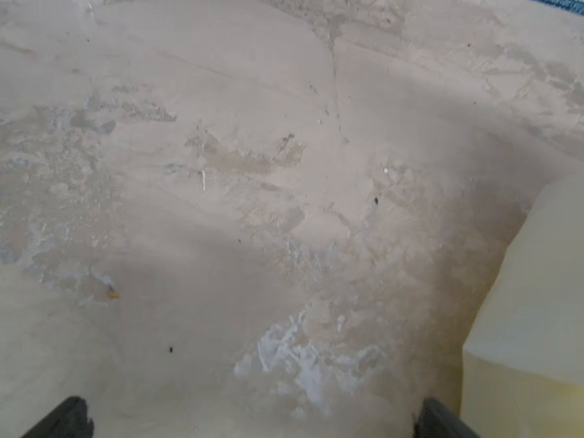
**Question:** checking depth order, the point at [165, 422] or the point at [15, 113] nearer the camera?
**Answer:** point at [165, 422]

**Question:** i need the depth for the point at [25, 366]
[m]
**Answer:** 0.135

**Question:** does the point at [348, 179] sit closer to the lens than the point at [168, 362] does
(yes/no)
**Answer:** no

**Question:** What's the depth of the point at [22, 285] in this frame? [m]
**Answer:** 0.147

**Question:** What's the 3D distance the point at [25, 366] to the point at [22, 285]? [m]
**Answer:** 0.035

**Question:** How far back from the lens is the point at [97, 139]? [m]
**Answer:** 0.186

**Question:** Distance of the point at [165, 422] relative to the point at [15, 113]? [m]
**Answer:** 0.180

